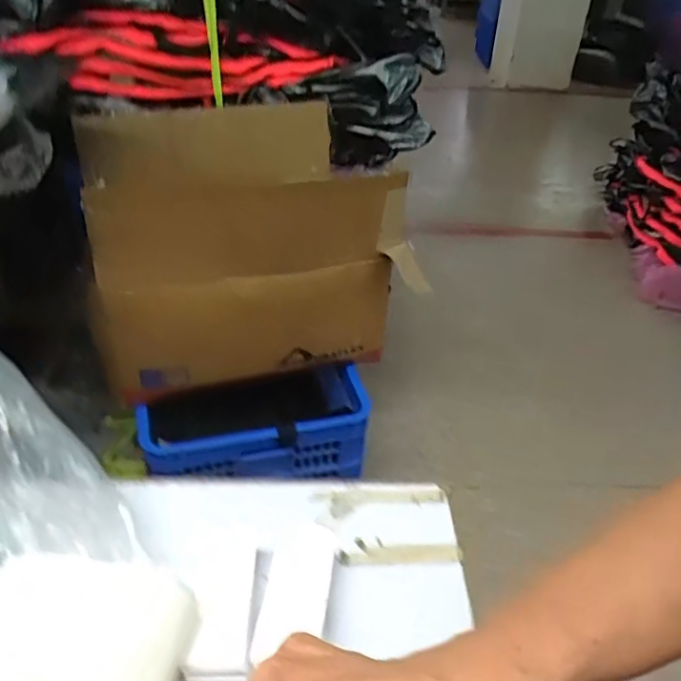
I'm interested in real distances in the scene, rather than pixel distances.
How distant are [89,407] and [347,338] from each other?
67.1 cm

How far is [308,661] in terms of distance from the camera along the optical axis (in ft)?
0.847

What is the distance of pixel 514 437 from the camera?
1804 mm

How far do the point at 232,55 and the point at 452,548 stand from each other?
4.094 feet

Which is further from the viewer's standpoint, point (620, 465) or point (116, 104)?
point (620, 465)

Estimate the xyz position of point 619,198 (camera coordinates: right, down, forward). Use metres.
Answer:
(1.132, -0.575, 2.503)

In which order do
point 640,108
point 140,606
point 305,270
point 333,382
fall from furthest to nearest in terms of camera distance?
point 640,108
point 333,382
point 305,270
point 140,606

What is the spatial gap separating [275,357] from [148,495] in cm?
72.8

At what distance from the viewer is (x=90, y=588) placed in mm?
283

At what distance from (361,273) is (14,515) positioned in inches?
32.01

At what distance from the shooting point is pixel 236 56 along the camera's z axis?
1333mm

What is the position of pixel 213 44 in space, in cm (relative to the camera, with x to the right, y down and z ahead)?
(-26.0, -60.6, 126.1)

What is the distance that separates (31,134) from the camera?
92.9cm

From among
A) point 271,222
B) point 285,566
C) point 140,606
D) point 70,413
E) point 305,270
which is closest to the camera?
point 140,606

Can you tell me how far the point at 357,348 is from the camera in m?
1.167

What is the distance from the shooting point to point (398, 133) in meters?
1.367

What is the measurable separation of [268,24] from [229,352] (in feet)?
2.475

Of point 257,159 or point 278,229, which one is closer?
point 278,229

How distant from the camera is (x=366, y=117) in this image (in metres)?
1.365

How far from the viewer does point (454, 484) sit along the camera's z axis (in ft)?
4.663

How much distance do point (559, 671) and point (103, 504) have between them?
0.815 ft

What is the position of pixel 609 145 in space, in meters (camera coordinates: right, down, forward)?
(1.129, -0.818, 2.585)

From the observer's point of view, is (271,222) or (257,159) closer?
(271,222)
